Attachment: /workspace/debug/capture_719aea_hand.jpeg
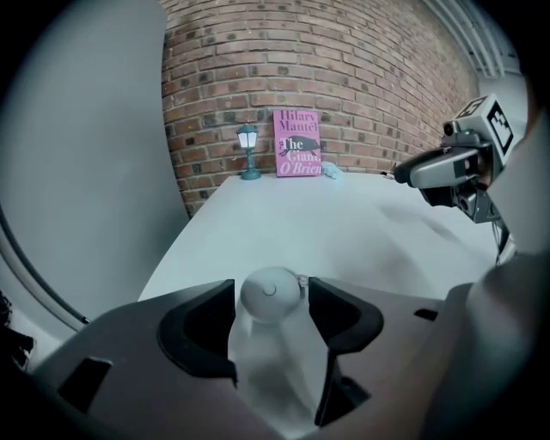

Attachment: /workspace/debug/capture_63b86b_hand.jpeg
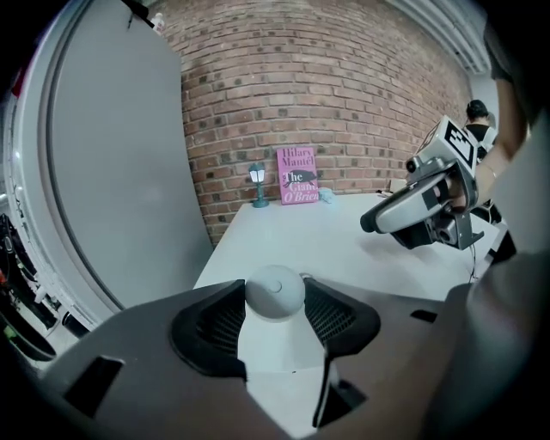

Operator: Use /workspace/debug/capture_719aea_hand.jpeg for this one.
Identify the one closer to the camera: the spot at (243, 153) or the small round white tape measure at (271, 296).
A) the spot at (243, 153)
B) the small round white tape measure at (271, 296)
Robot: B
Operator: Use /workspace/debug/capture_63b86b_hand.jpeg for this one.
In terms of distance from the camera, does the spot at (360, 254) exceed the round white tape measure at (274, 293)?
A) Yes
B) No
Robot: A
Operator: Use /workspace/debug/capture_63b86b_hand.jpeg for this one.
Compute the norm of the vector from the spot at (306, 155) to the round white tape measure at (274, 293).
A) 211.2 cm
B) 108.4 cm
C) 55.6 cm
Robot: C
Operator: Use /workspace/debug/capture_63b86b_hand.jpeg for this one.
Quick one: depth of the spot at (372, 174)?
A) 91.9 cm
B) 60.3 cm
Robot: B
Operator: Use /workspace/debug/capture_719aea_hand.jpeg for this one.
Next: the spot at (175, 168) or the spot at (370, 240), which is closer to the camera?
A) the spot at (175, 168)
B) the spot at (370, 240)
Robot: B
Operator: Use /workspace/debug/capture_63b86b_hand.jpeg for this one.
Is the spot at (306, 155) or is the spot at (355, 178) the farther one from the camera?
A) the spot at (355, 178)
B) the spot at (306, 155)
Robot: A
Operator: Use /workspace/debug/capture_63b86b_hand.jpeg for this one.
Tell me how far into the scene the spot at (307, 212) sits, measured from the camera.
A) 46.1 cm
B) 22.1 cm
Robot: A
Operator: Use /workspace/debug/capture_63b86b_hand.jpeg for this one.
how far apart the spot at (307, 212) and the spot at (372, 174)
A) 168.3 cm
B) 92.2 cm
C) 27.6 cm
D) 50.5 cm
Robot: D
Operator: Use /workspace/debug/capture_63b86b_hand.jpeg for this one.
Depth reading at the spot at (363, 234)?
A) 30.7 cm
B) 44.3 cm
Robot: A
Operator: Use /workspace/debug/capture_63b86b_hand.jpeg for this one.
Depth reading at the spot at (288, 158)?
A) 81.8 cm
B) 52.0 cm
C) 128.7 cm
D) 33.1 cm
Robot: B
